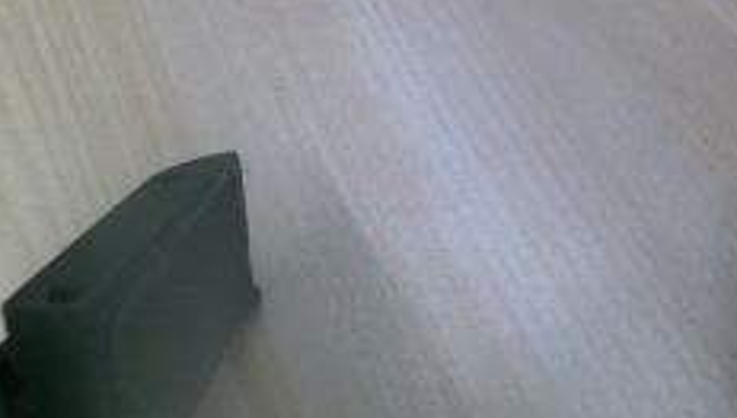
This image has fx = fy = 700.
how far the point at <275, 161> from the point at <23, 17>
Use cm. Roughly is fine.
Around 6 centimetres.
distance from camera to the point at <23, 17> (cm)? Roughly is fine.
Around 14 centimetres.
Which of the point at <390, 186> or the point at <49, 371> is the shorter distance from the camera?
The point at <49, 371>.
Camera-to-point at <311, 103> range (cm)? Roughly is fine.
Around 12 centimetres.
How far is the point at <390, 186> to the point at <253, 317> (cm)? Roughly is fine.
Around 3 centimetres.
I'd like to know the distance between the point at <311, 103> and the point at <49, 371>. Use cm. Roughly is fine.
Around 7 centimetres.
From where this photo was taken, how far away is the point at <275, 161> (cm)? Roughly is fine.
Around 12 centimetres.
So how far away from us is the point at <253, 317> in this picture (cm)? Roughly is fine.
Around 11 centimetres.
